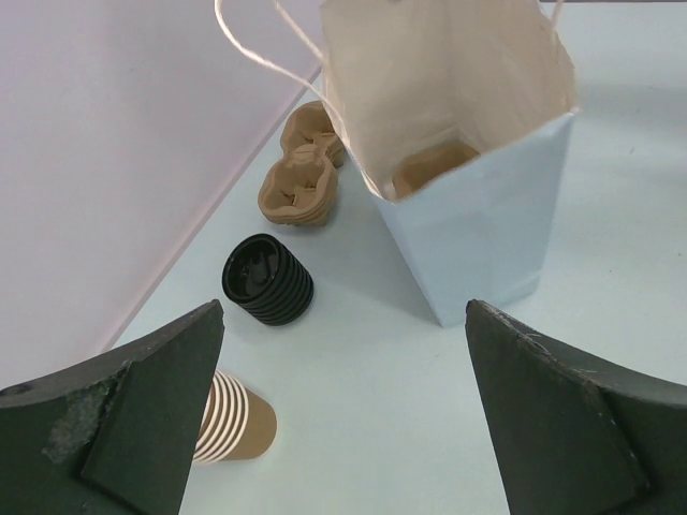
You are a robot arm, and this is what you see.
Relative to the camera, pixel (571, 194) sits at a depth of 19.4 in.
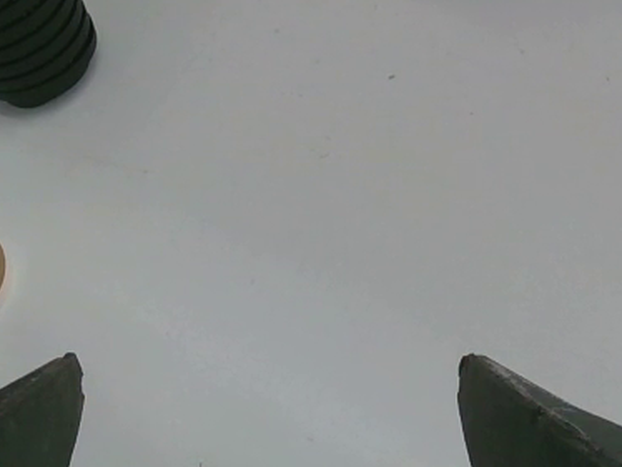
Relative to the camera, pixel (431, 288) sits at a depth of 13.6 in.
